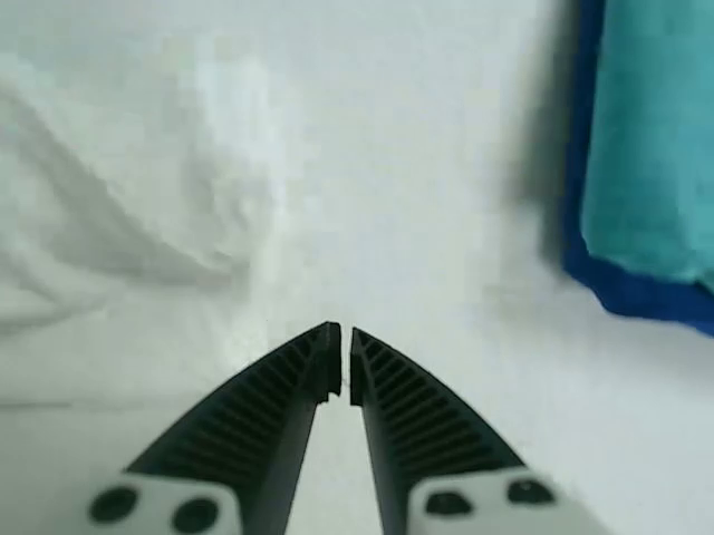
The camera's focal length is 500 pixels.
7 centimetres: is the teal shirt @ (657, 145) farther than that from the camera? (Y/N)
Y.
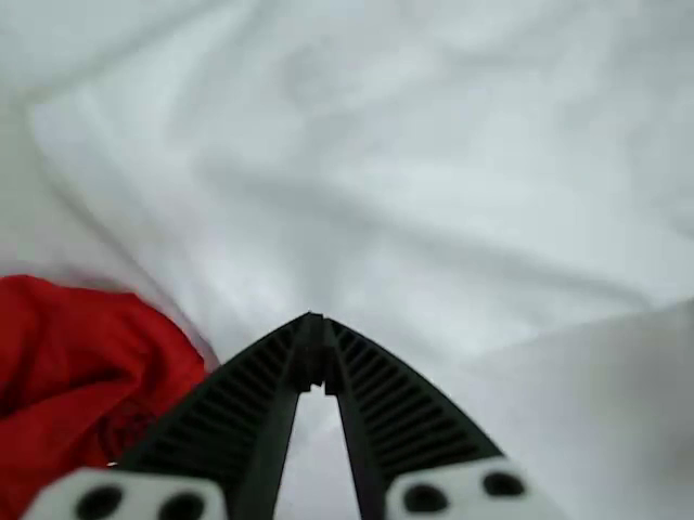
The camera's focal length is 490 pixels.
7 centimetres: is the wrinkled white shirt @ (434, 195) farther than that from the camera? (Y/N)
Y.
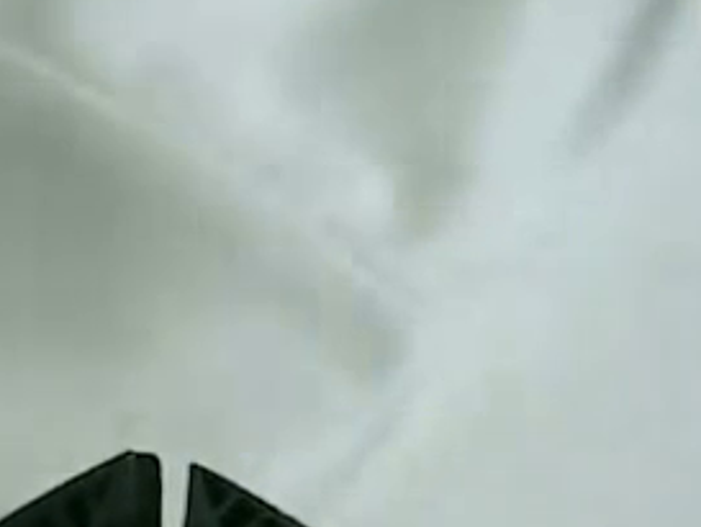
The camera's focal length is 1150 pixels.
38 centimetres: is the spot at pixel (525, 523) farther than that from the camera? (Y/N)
N.
